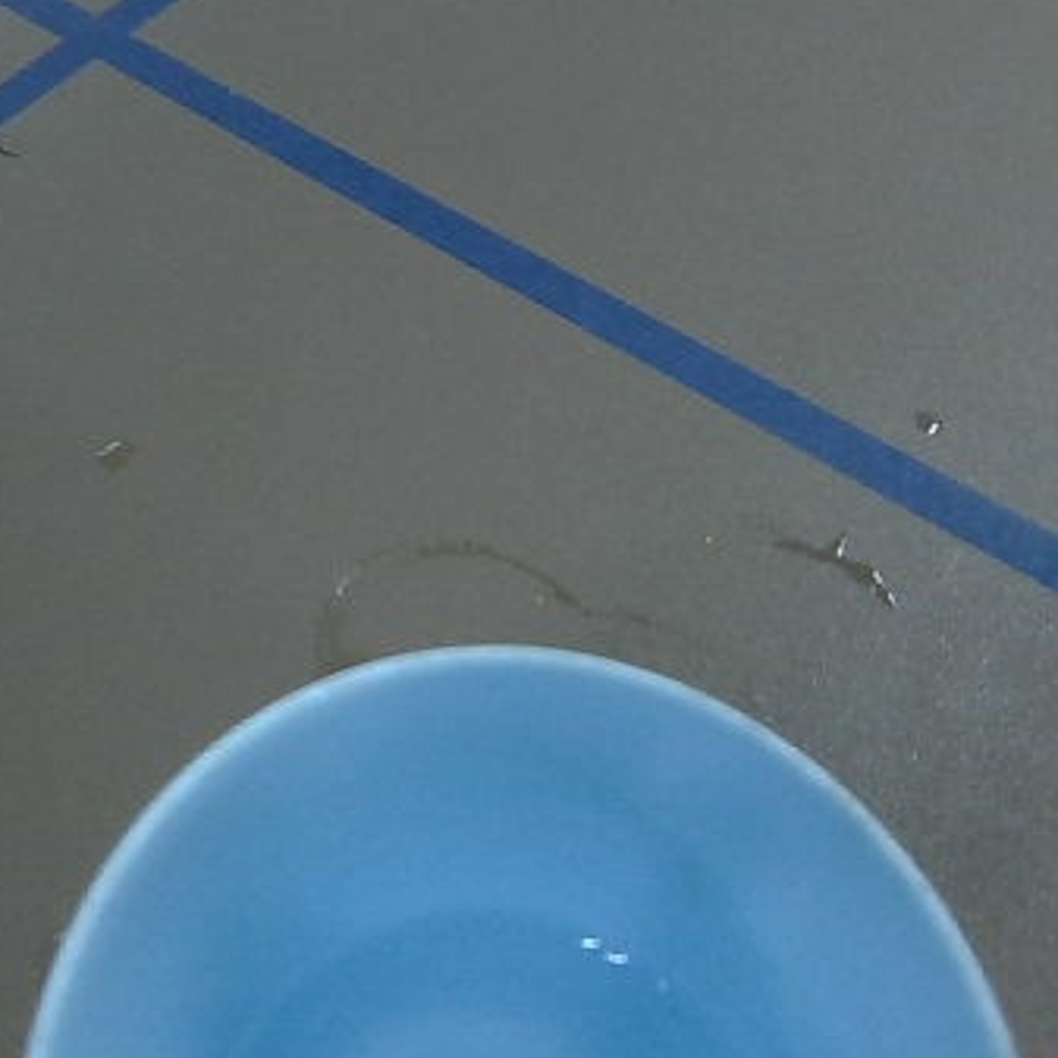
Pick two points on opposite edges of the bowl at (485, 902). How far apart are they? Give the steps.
Real size: about 7.0 cm
Edge pixels: (83, 904), (940, 904)
Apparent size = 940 - 83 = 857 px
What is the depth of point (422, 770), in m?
0.144
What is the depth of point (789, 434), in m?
0.248
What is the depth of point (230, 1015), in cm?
15.6
